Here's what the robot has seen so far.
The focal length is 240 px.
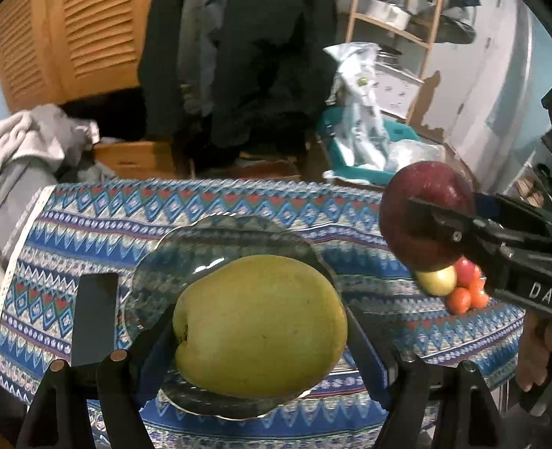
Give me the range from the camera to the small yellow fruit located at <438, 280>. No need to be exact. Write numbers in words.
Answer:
Twenty-nine centimetres
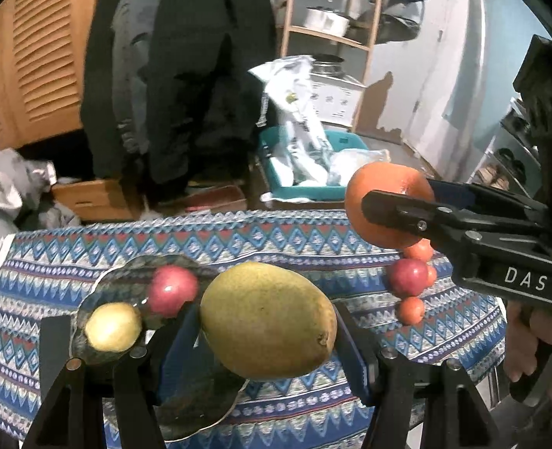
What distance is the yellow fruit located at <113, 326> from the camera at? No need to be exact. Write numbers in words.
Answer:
Twenty-one centimetres
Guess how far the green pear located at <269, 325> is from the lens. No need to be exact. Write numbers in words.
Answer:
Eight centimetres
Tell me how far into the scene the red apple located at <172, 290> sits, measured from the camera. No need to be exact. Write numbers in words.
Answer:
Twenty-five centimetres
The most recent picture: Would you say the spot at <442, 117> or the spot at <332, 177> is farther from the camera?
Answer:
The spot at <442, 117>
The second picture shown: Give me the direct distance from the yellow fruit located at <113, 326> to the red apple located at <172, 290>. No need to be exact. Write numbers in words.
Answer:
Nine centimetres
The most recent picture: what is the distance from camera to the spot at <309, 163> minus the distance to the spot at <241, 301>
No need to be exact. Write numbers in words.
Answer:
Fifty-one centimetres
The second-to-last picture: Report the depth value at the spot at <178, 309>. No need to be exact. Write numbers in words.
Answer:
Eight centimetres
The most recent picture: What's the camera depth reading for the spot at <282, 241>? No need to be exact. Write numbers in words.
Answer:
Thirty-eight centimetres
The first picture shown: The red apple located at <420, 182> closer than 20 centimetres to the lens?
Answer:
Yes
